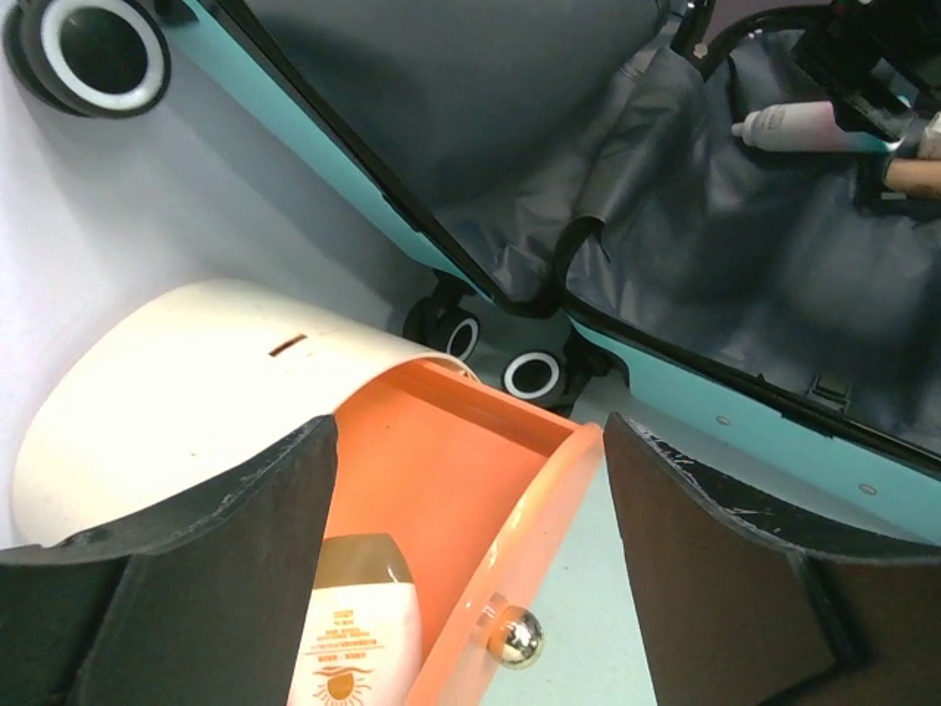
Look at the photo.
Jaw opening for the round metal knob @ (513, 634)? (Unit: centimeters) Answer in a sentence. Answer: From the image, the width of the round metal knob @ (513, 634) is estimated at 1.9 centimeters.
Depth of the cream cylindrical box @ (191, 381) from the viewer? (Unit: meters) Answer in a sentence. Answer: In camera coordinates, the cream cylindrical box @ (191, 381) has a depth of 0.283 meters.
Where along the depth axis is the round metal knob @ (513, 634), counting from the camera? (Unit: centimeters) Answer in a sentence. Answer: From where the picture was taken, the round metal knob @ (513, 634) is about 22.3 centimeters away.
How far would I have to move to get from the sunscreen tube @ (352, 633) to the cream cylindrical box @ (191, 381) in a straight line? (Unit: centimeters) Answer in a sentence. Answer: In the real scene, the sunscreen tube @ (352, 633) and the cream cylindrical box @ (191, 381) are separated by 14.3 centimeters, point to point.
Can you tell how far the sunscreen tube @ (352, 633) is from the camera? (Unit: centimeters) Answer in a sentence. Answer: The estimated depth of the sunscreen tube @ (352, 633) from the camera is 24.8 centimeters.
